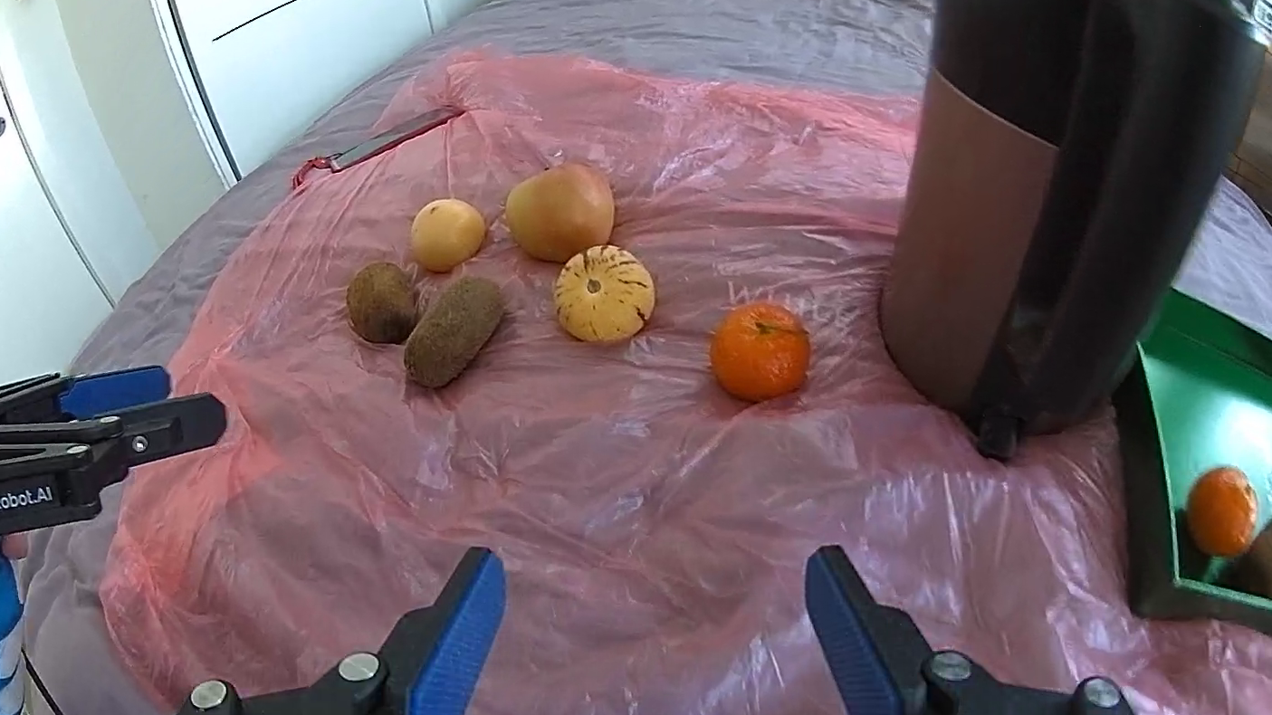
The mandarin is approximately 0.05 m in width.
Ranking the mandarin and the dark kettle by depth, the farther comes out as the mandarin.
The camera is separated from the pink plastic sheet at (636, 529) by 0.21 m.
